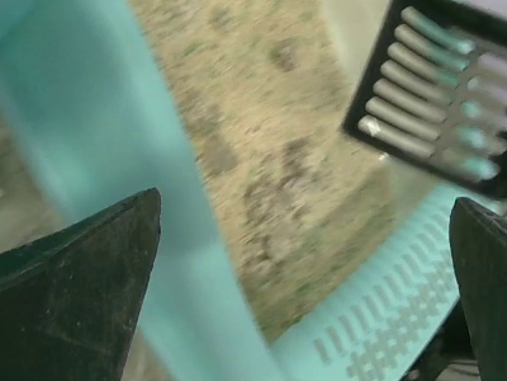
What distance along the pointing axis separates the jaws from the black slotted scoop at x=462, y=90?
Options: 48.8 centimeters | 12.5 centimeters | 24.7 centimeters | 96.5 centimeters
12.5 centimeters
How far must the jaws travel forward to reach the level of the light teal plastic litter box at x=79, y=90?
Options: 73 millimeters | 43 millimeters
73 millimeters
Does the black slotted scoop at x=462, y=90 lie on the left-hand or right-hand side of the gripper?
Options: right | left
right
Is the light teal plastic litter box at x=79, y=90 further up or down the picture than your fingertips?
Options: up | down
up
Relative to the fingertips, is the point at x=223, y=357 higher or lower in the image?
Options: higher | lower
lower
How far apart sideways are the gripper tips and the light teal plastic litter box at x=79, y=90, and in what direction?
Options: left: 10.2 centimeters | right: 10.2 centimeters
left: 10.2 centimeters
